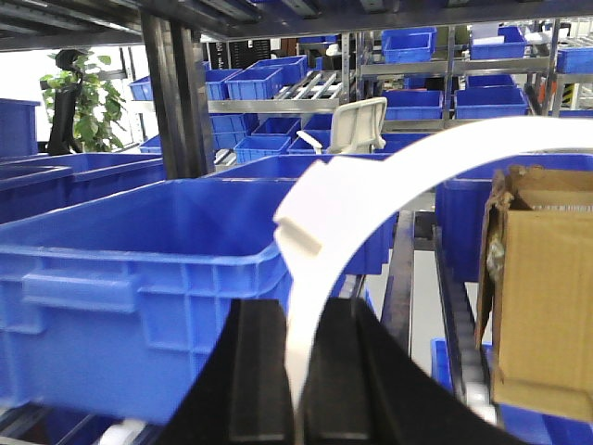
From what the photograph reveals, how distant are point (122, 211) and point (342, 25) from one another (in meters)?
0.658

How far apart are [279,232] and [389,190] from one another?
0.098 ft

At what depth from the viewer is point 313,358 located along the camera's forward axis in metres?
0.095

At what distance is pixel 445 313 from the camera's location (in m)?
0.618

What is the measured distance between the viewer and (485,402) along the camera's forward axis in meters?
0.449

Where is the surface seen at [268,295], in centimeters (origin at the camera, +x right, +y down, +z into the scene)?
(-2.3, 7.0, 37.2)

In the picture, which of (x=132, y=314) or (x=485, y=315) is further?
(x=485, y=315)

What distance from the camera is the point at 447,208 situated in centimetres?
72.1

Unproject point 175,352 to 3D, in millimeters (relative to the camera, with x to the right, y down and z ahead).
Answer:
(-99, 117, 377)

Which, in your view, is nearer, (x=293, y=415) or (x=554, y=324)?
(x=293, y=415)

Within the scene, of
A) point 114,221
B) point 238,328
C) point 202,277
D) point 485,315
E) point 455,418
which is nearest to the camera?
point 455,418

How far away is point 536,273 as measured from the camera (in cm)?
39.0

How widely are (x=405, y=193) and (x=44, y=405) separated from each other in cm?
46.7

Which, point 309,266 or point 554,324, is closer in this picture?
point 309,266

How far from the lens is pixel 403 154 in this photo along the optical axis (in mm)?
105

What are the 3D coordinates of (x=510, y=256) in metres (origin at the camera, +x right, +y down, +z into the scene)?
(0.182, 0.040, 0.395)

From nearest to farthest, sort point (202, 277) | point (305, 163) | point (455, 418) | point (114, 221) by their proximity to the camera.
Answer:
1. point (455, 418)
2. point (202, 277)
3. point (114, 221)
4. point (305, 163)

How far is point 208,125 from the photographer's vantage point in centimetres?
106.8

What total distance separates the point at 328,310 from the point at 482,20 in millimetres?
1030

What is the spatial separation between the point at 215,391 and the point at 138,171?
1.026 m

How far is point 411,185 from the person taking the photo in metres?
0.101

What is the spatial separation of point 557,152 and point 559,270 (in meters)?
0.696

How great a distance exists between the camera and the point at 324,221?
106 mm
